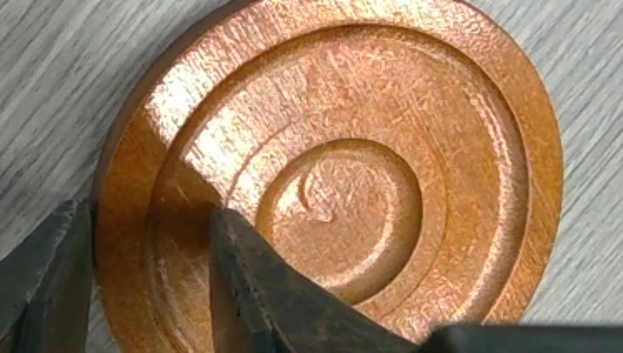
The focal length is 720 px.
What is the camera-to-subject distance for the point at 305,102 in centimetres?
15.2

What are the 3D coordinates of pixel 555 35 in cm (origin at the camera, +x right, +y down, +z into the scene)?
(5.6, -3.3, 18.3)

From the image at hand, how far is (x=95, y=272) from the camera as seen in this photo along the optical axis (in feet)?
0.470

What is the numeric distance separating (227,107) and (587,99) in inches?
3.76

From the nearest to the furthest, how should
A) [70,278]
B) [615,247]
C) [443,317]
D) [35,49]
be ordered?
1. [70,278]
2. [35,49]
3. [443,317]
4. [615,247]

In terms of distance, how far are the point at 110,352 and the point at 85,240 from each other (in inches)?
1.76

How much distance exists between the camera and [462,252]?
0.588 ft

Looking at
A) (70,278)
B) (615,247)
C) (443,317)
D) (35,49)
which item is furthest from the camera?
(615,247)

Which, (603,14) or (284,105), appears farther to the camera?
(603,14)

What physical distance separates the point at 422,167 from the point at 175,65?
0.061 metres

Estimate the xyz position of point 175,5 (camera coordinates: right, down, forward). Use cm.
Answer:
(-2.7, -3.5, 14.3)

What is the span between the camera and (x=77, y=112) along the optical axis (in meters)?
0.141

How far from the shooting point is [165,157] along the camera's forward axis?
142 mm

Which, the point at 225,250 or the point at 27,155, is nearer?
the point at 225,250

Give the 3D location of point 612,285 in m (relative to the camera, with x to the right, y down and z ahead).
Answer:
(0.079, 0.029, 0.215)

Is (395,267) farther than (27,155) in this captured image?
Yes

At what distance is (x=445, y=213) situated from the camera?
17.5 centimetres

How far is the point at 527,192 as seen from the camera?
7.07 inches

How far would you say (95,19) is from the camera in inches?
5.38

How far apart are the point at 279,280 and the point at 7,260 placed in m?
0.041

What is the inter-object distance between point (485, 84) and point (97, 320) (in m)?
0.099

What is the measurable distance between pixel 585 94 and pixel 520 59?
0.033 meters

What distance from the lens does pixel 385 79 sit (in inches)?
6.19
